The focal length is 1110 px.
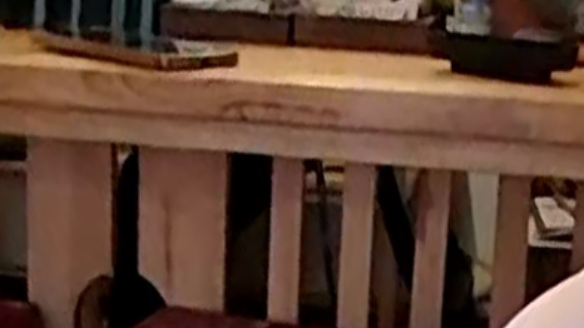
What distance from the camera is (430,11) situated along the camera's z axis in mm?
1009

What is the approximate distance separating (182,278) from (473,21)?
0.375 m

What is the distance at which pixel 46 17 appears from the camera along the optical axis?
3.429 ft

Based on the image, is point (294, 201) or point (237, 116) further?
point (294, 201)

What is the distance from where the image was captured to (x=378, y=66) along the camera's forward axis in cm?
85.6

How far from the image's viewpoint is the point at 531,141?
28.46 inches

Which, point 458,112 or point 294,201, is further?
point 294,201

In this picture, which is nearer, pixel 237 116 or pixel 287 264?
pixel 237 116

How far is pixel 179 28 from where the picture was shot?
38.78 inches

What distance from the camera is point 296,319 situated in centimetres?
109.9

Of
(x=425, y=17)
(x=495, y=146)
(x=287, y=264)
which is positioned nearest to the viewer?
(x=495, y=146)

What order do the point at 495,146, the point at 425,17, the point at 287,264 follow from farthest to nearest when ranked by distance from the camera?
the point at 287,264, the point at 425,17, the point at 495,146

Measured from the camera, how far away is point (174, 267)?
43.01 inches

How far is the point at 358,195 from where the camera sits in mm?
1012

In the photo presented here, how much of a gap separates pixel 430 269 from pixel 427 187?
0.073 meters

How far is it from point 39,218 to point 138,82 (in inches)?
17.22

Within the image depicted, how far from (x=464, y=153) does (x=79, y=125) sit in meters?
0.276

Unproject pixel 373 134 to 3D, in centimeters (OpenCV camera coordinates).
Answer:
(5.3, -1.9, 71.9)

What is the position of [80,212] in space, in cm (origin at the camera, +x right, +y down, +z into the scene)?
(-22.3, 5.2, 118.7)

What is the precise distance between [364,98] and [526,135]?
0.115 meters

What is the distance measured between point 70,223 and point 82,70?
0.400 m

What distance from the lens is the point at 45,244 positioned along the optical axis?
118.6cm

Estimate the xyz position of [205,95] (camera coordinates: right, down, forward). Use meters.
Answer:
(-0.060, -0.048, 0.775)
